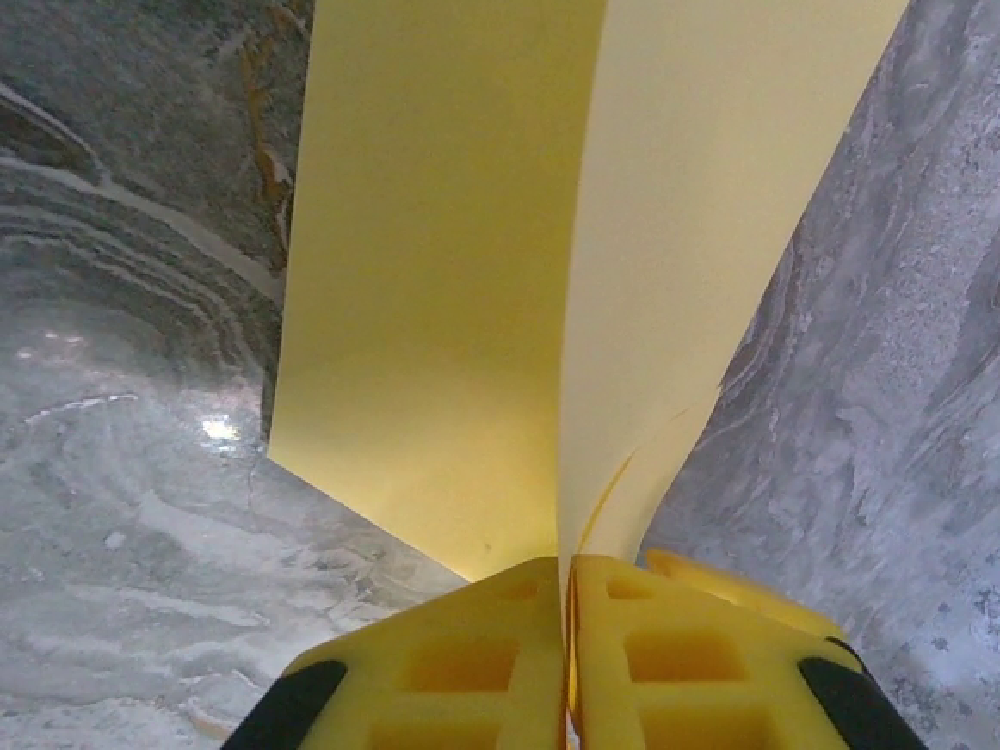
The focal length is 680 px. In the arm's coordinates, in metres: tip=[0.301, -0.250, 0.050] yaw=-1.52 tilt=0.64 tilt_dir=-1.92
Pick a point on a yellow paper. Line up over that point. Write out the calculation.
Yellow paper: pixel (572, 129)
Going straight down, the gripper lands at: (489, 486)
Offset right in the picture: about 0.016 m
Offset up in the picture: about 0.054 m
Picture right, in the arm's axes = (cos(yaw), sin(yaw)) = (cos(-1.52), sin(-1.52)) = (0.051, -0.999)
Picture up, in the arm's axes = (-sin(yaw), cos(yaw)) = (0.999, 0.051)
Move = offset right * picture right + offset up * picture up = 0.016 * (0.051, -0.999) + 0.054 * (0.999, 0.051) = (0.055, -0.013) m
New position = tip + move = (0.301, -0.250) + (0.055, -0.013) = (0.356, -0.263) m
Length of the move = sqrt(0.055^2 + (-0.013)^2) = 0.057 m
Lined up to begin with (within 0.02 m)? 0.057 >= 0.02, so no
